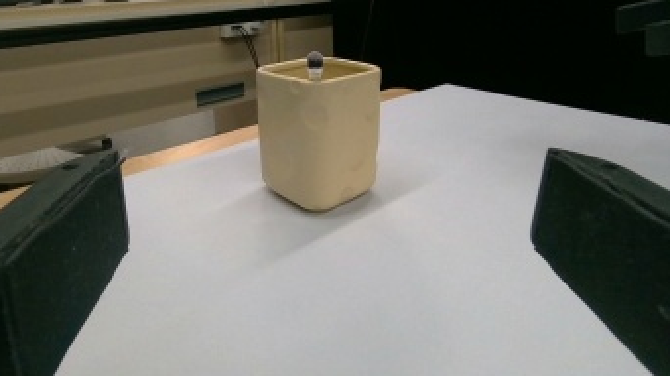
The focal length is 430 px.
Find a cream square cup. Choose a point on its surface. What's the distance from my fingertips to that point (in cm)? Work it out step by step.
Where the fingertips would meet: pixel (318, 168), depth ≈ 11.4 cm
Cream square cup: pixel (318, 115), depth ≈ 30.8 cm
Forward = object depth - fingertip depth = 30.8 - 11.4 = 19.4 cm
Right of the fingertips ≈ 1.6 cm
Down from the fingertips ≈ -2.5 cm
Straight-line distance = √(forward² + right² + down²) = √(19.4² + 1.6² + (-2.5)²) = 19.6 cm
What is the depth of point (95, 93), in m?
1.388
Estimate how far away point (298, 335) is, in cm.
22.6
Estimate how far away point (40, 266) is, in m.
0.063
